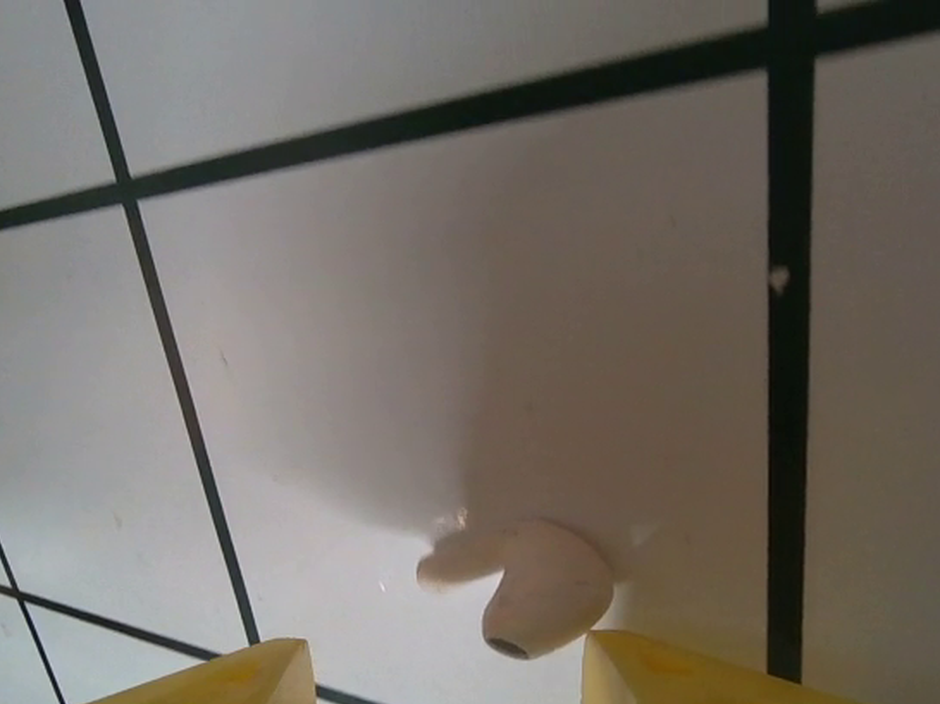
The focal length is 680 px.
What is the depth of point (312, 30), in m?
0.09
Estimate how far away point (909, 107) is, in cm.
6.0
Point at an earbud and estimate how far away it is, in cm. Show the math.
Location: (543, 584)
Edges: (483, 620), (566, 525)
Apparent size = √((566 − 483)² + (620 − 525)²) = 126 px
True size ≈ 1.7 cm
Distance from the camera = focal length × true size ÷ apparent size = 680 × 1.7 ÷ 126 = 9.2 cm
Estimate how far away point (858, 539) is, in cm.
7.5
